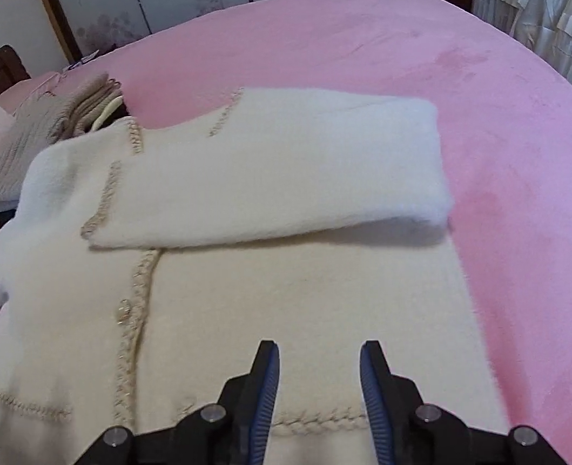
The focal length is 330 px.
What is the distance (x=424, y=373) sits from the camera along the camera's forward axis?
7.02 inches

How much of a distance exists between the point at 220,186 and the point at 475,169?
10.15 inches

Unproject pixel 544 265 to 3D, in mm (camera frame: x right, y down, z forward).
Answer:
(206, 22, 205)

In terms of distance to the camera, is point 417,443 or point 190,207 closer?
point 417,443

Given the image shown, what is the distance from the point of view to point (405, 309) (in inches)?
8.24

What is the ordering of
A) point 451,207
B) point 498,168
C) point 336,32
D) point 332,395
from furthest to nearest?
point 336,32 > point 498,168 > point 451,207 > point 332,395

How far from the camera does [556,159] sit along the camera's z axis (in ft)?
0.887

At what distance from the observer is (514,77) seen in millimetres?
388

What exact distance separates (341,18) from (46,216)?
2.639 ft

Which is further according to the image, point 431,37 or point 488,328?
point 431,37

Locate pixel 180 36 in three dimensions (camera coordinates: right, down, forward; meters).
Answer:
(-0.393, -0.710, 1.003)

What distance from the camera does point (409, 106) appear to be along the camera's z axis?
33.7 centimetres

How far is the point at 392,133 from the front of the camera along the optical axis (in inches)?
12.47

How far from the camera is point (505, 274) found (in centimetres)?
21.1

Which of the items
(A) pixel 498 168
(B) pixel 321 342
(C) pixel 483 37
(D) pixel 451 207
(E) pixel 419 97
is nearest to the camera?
(B) pixel 321 342

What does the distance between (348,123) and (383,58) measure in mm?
253

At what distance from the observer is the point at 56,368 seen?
9.28 inches

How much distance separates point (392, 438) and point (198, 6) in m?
2.325

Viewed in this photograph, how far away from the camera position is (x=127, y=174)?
0.391 meters

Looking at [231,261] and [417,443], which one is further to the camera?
[231,261]

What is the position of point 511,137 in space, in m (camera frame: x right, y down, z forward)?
(0.252, -0.116, 0.302)

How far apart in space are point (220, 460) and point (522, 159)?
36.8cm

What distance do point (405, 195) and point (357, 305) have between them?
10.2 centimetres
